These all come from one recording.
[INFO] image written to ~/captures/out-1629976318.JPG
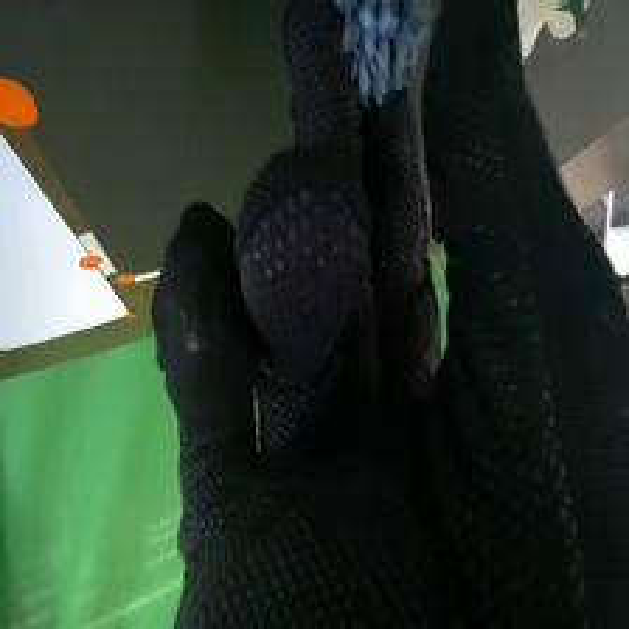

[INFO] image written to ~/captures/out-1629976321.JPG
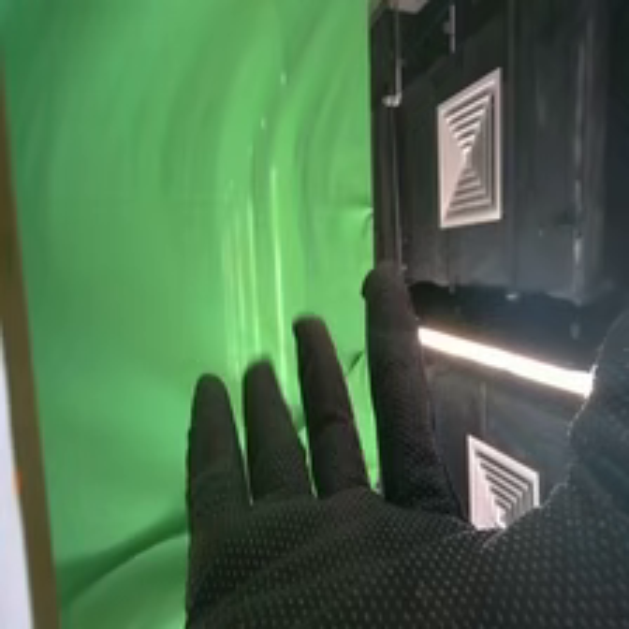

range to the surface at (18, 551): 13.8in.
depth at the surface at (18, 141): 32.3in.
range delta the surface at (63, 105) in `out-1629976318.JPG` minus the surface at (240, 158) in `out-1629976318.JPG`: -1.7in.
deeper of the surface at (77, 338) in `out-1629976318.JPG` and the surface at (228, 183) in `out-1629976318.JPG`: The surface at (77, 338) in `out-1629976318.JPG`.
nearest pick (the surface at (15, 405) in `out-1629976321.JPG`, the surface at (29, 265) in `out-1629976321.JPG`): The surface at (15, 405) in `out-1629976321.JPG`.
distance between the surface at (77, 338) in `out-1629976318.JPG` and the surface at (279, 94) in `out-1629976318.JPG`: 9.2in.
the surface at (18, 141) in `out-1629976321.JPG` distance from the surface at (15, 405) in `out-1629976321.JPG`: 27.5in.
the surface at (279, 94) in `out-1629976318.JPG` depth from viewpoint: 5.6in.
